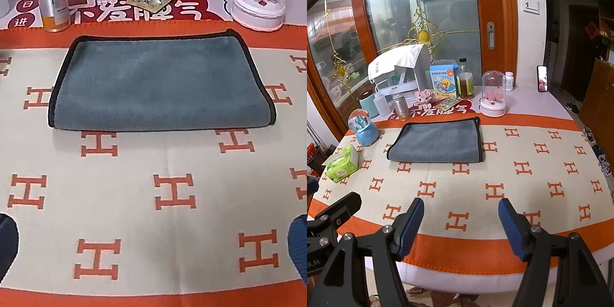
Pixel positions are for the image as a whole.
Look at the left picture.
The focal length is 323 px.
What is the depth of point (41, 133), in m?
0.408
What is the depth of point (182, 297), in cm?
28.9
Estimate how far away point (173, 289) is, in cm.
29.4
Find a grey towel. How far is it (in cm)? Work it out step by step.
Pixel: (159, 84)
Endpoints: (53, 88), (260, 78)
Size in pixels = √((260 − 53)² + (88 − 78)²) = 207 px
Real size ≈ 29.5 cm
Distance = focal length × real size ÷ size in pixels = 323 × 29.5 ÷ 207 = 46.0 cm
